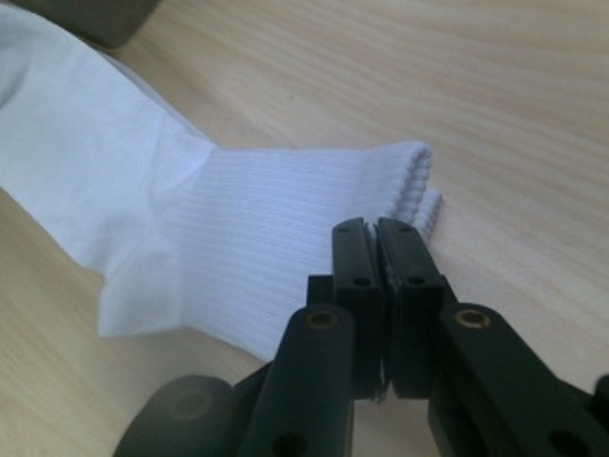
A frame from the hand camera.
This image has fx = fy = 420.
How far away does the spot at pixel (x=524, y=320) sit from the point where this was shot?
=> 6.1 in.
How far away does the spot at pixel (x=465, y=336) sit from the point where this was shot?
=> 2.5 in.
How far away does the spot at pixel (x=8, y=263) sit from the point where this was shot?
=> 9.6 in.
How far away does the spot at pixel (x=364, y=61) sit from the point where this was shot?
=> 8.1 in.
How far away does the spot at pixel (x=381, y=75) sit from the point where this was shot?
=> 7.9 in.
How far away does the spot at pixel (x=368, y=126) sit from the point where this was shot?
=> 7.7 in.
